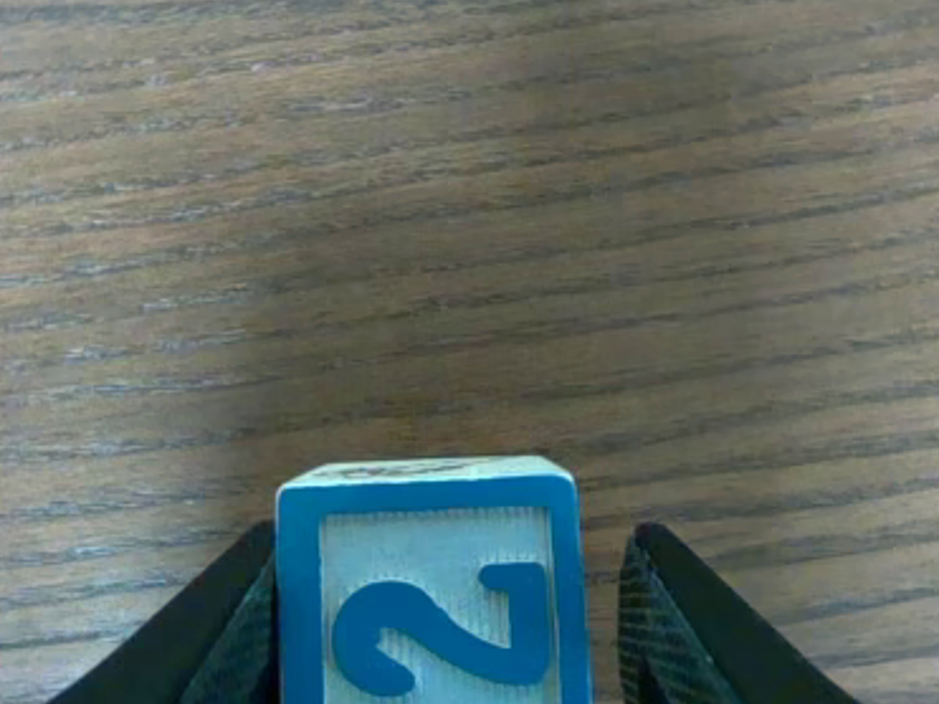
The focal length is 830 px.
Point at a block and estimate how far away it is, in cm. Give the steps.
Location: (429, 548)
Edges: (280, 600), (583, 591)
Apparent span = sqrt((583 - 280)^2 + (600 - 591)^2) = 303 px
Real span: about 2.9 cm
Depth = focal length * real span / apparent span = 830 * 2.9 / 303 = 7.9 cm
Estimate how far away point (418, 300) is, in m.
0.113
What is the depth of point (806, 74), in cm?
11.9
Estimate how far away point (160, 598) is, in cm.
10.7
